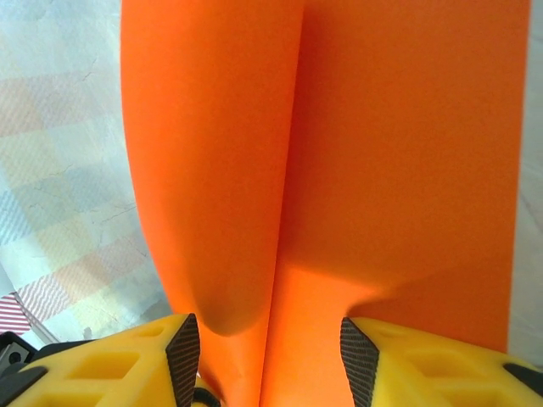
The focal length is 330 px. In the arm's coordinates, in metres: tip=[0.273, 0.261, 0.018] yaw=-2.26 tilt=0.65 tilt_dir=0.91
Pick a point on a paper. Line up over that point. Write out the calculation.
Paper: at (339, 170)
Spot straight below the gripper: (284, 318)
Offset right in the picture ≈ 0.012 m
Offset up in the picture ≈ 0.047 m
Picture right, in the arm's axes = (cos(yaw), sin(yaw)) = (cos(-2.26), sin(-2.26)) = (-0.636, -0.772)
Picture up, in the arm's axes = (-sin(yaw), cos(yaw)) = (0.772, -0.636)
Move = offset right × picture right + offset up × picture up = 0.012 × (-0.636, -0.772) + 0.047 × (0.772, -0.636) = (0.029, -0.039) m
Target = tip + move = (0.273, 0.261) + (0.029, -0.039) = (0.302, 0.222) m
Distance to move = √(0.029² + (-0.039)²) = 0.049 m
Lined up before moving (within 0.02 m)? 0.049 ≥ 0.02, so no
